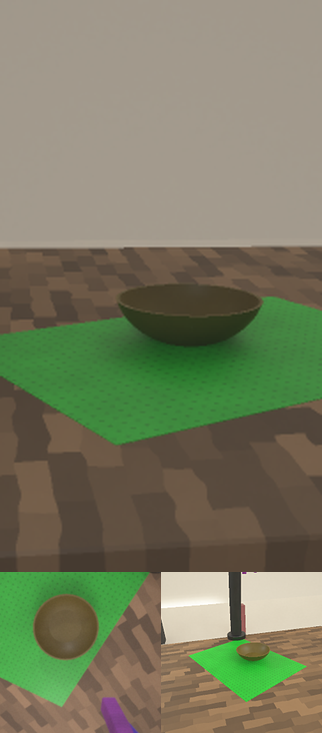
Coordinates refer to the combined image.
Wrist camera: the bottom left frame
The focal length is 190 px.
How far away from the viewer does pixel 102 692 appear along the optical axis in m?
0.454

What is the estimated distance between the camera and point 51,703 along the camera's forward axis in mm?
447

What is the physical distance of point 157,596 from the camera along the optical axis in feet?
1.333

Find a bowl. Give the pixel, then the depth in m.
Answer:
[65, 626], 0.395 m

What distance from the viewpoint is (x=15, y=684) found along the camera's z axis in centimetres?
42.2

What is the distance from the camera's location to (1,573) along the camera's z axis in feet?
1.165
